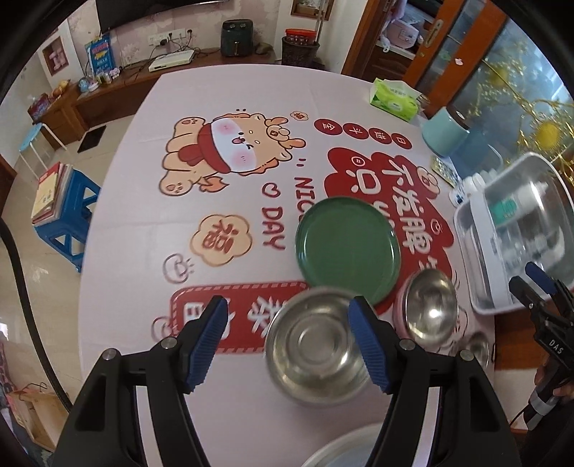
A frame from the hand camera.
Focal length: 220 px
1. Give the 3D distance separating the spot at pixel (212, 152) and the spot at pixel (225, 420).
44.2cm
2. How far into the scene is the spot at pixel (272, 425), counting from the camera?
23.5cm
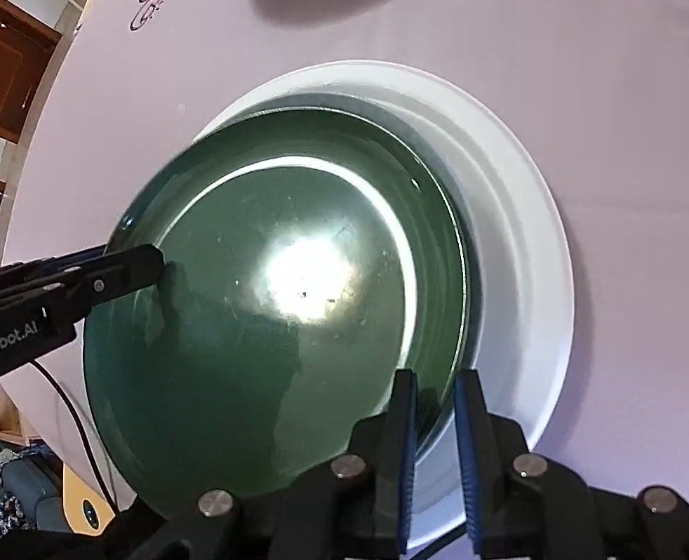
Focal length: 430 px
3. Give the 3D distance separating the spot at pixel (628, 410) and the spot at pixel (269, 361).
14.1cm
4. How far into the scene is the spot at pixel (628, 410), counting from the camera?
13.3cm
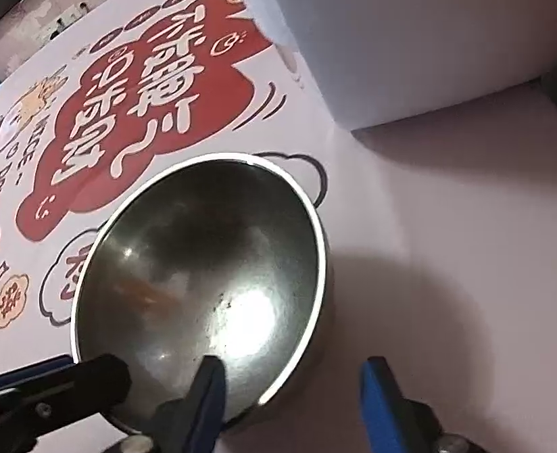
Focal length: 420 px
5. Give the 3D distance separating the spot at pixel (111, 410) and the spot at pixel (481, 165).
19.7cm
6. How far into the scene is the spot at pixel (364, 151), counting from the camera?
22.2cm
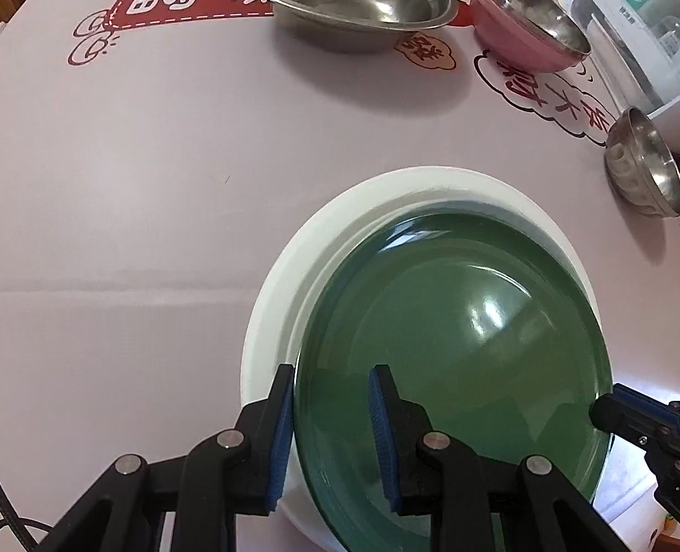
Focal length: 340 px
7. Give the 3D distance separating the spot at pixel (413, 332) and the spot at pixel (109, 252).
15.8cm
8. How far into the scene is the spot at pixel (522, 361), counting from the camera?
15.1cm
